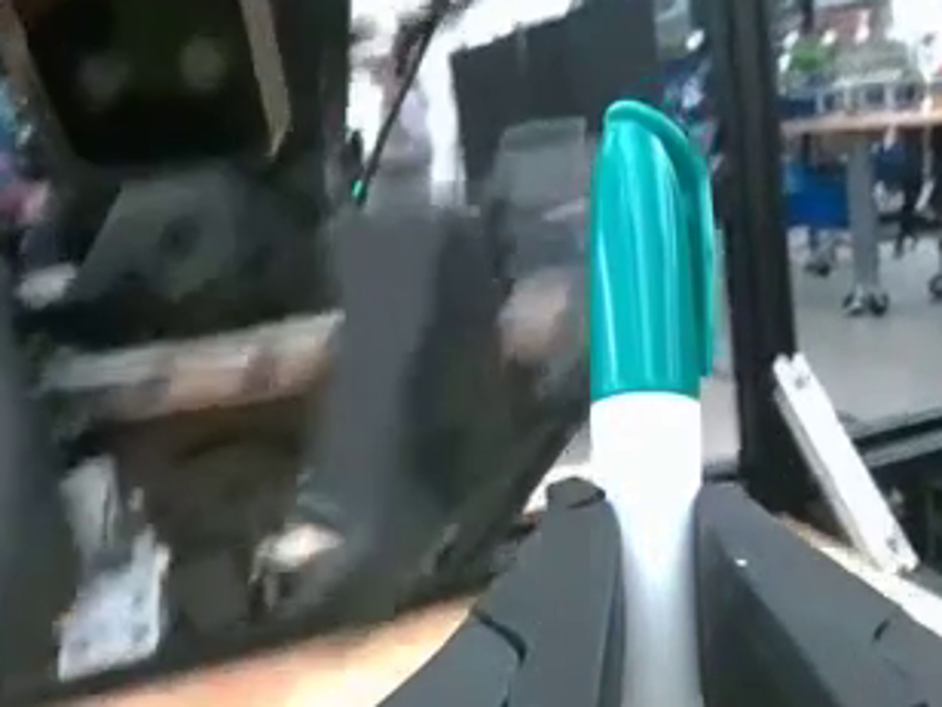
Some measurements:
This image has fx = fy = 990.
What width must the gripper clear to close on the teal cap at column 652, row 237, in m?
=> 0.015 m
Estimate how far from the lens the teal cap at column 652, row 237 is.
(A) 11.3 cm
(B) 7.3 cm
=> A
